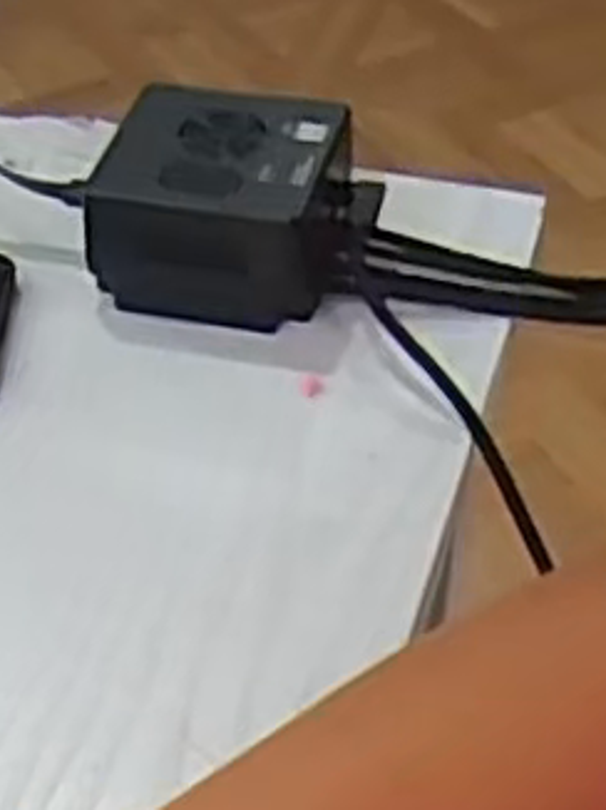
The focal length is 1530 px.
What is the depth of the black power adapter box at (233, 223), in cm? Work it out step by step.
Edge pixels: (83, 202), (352, 202)
Real size ≈ 9.5 cm
Size in pixels = 352 - 83 = 269 px
Distance = focal length * real size / size in pixels = 1530 * 9.5 / 269 = 54.0 cm
